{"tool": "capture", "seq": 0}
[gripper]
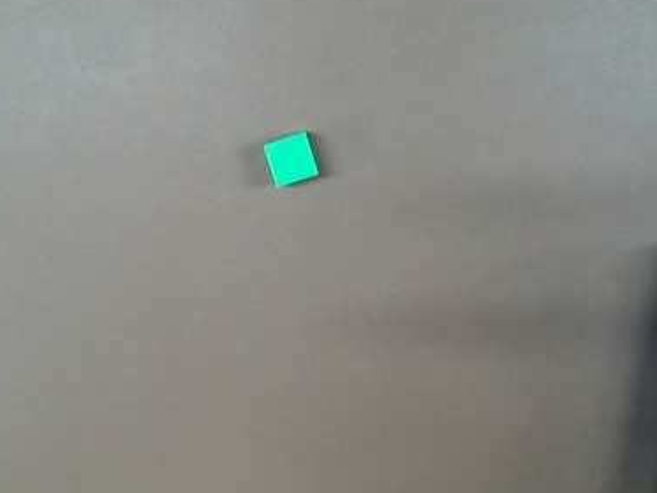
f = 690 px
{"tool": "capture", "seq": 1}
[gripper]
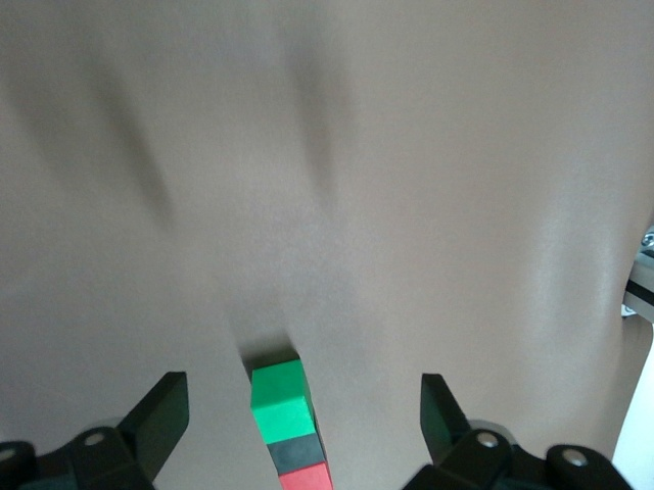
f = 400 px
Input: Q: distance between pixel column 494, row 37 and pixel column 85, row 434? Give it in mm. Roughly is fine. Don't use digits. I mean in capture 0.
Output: Four hundred ninety-six millimetres
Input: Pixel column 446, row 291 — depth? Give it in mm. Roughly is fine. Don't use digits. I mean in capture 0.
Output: Five hundred ninety-nine millimetres
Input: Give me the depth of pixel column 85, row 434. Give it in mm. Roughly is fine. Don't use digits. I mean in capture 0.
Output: Six hundred seventeen millimetres
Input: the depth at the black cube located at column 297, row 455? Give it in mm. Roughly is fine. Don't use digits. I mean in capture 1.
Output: Two hundred fifty-nine millimetres
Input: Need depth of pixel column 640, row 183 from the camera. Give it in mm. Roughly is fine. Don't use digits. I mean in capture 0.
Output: Five hundred eighty-five millimetres
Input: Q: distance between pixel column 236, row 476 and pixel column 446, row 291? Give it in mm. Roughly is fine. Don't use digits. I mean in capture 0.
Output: Two hundred sixty-one millimetres
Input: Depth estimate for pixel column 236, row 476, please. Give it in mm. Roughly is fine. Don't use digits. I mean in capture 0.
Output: Six hundred twenty-six millimetres
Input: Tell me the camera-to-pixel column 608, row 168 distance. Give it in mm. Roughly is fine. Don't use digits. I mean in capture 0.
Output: Five hundred eighty-two millimetres
